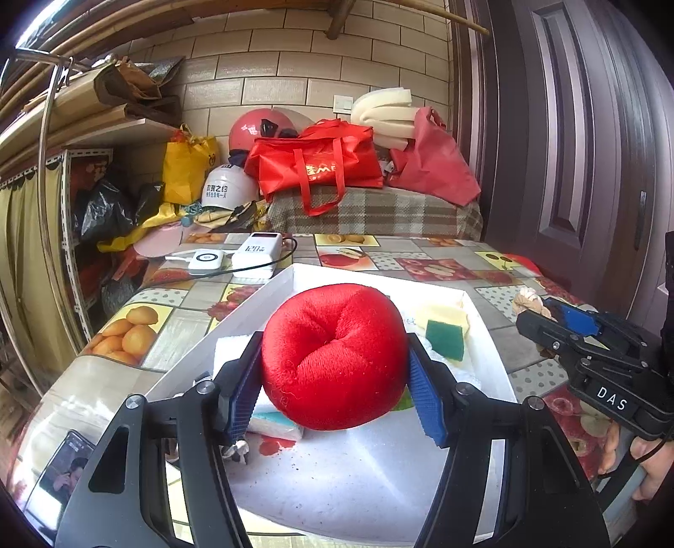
ok so point column 482, row 231 and point column 184, row 233, which one is further away from the camera in this shot
Answer in JSON. Answer: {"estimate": "point column 482, row 231"}
Please give distance of point column 274, row 272 from point column 273, row 225. In millimetres, please. Answer in JSON. Answer: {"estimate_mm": 371}
What's the depth to point column 274, row 272 (millimetres)? Answer in JSON. Answer: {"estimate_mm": 438}
